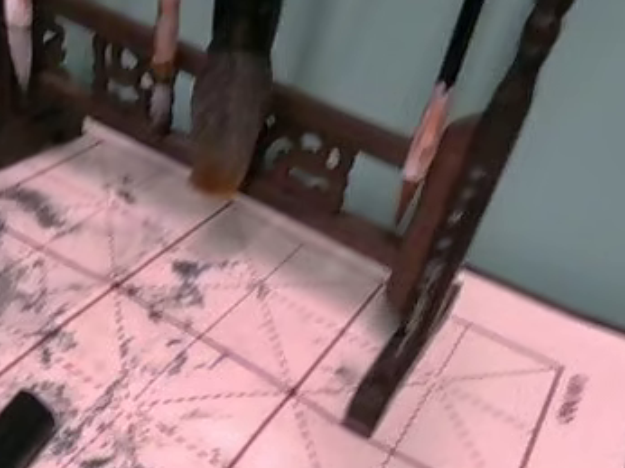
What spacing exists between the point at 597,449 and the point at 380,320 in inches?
4.40

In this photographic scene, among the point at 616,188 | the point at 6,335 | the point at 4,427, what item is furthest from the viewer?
the point at 616,188

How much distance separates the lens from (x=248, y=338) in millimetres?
320

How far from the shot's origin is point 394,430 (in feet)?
0.965

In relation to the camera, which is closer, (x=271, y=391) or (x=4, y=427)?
(x=4, y=427)

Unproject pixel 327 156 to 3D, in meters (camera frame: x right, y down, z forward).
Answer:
(0.006, -0.032, 0.300)

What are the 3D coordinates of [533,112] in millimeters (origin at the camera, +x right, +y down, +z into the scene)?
(108, -59, 360)

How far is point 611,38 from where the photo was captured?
331 mm

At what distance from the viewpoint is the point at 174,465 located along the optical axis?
25.9 cm

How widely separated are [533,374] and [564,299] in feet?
0.224

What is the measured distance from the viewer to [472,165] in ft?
0.861

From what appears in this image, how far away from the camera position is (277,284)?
0.355 metres

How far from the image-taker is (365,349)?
33.0 cm

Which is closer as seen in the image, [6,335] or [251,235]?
[6,335]

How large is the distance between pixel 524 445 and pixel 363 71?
20.9 centimetres

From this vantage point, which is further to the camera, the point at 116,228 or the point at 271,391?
the point at 116,228

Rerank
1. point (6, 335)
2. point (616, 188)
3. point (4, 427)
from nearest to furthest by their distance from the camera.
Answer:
point (4, 427)
point (6, 335)
point (616, 188)

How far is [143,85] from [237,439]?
170 mm

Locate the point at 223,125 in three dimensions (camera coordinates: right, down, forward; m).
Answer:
(-0.035, -0.042, 0.281)

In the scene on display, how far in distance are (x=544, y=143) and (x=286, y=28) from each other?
15.2 cm

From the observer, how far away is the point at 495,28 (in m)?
0.352

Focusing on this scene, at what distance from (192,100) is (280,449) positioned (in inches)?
5.61

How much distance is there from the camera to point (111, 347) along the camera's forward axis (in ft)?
0.977
